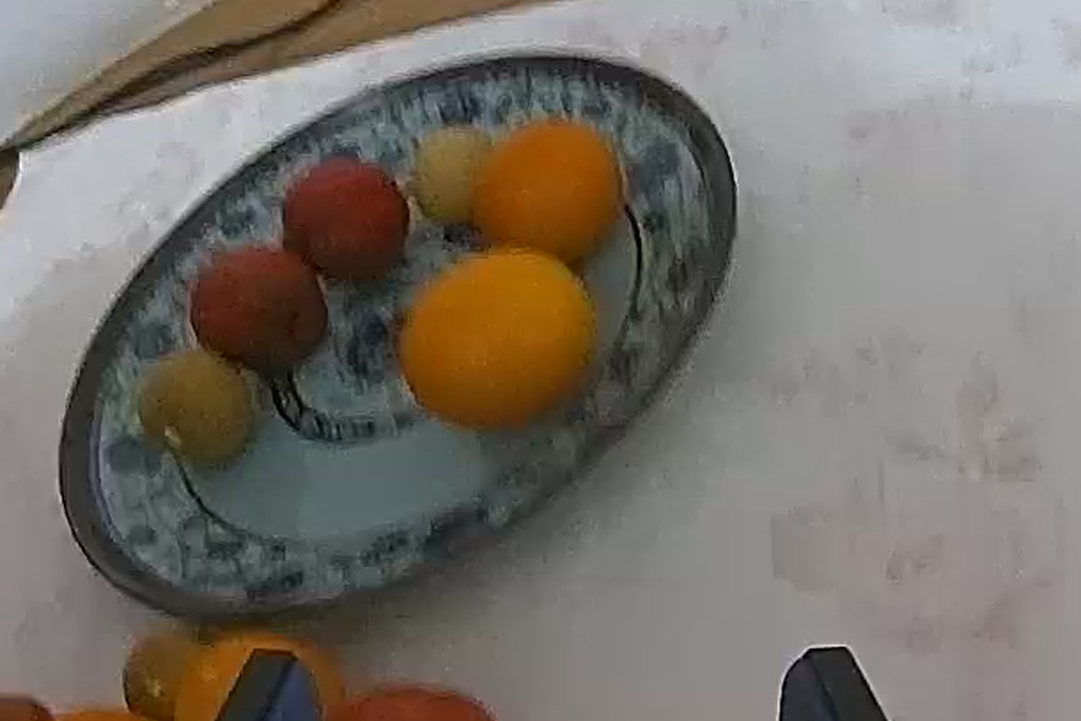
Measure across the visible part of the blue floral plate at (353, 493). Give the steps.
True span ≈ 17.1 cm
Edges: (85, 551), (705, 114)
Span in the image = √((705 - 85)² + (551 - 114)²) = 759 px
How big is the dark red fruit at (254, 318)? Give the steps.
True span ≈ 2.8 cm
Edges: (234, 360), (288, 252)
Span in the image = √((288 - 234)² + (360 - 252)²) = 121 px
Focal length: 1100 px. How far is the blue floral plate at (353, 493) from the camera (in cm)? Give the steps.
Distance from the camera = focal length × true span / span in the image = 1100 × 17.1 / 759 = 24.8 cm
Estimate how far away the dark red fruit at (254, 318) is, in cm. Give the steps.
Distance from the camera = focal length × true span / span in the image = 1100 × 2.8 / 121 = 25.5 cm
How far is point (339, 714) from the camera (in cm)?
17.2
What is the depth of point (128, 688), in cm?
19.5
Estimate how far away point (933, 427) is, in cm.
19.1
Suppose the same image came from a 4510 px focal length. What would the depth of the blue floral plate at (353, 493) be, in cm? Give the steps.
Distance from the camera = focal length × true span / span in the image = 4510 × 17.1 / 759 = 101.6 cm
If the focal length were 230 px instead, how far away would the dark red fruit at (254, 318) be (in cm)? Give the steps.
Distance from the camera = focal length × true span / span in the image = 230 × 2.8 / 121 = 5.3 cm
